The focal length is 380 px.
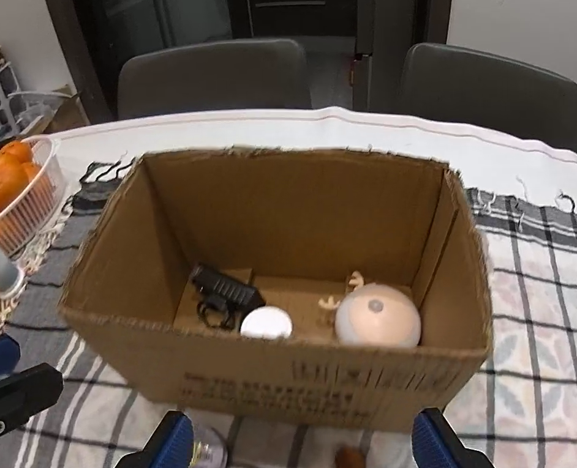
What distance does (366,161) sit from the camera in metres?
0.255

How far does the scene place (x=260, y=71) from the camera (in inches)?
24.17

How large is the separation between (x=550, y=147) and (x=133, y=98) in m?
0.764

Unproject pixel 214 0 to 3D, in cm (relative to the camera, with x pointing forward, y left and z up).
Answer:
(129.8, 29.7, 96.7)

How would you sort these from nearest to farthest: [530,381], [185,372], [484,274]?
[484,274] < [185,372] < [530,381]

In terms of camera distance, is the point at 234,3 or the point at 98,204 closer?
the point at 98,204

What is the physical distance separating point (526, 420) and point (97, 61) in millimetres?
1983

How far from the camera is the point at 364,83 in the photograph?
162.8cm

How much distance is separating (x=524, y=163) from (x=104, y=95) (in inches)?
71.39

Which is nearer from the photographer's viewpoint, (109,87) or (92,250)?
(92,250)

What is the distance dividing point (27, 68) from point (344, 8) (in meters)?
2.441

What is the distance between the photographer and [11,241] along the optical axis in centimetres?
43.6

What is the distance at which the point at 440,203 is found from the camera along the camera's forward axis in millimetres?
258

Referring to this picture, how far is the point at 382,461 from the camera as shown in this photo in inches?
9.50

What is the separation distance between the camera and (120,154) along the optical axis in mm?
584

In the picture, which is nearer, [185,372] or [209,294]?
[185,372]

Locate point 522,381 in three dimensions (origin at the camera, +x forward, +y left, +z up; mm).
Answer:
(272, -211, -122)

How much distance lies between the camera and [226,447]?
0.258 metres

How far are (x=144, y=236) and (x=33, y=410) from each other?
0.620ft

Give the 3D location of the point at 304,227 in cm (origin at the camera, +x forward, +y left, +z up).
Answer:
(30.9, -1.3, 0.6)

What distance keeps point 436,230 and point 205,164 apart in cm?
17.9

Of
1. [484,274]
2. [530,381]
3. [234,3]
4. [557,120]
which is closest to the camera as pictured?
[484,274]

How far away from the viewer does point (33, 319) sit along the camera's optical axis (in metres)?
0.361
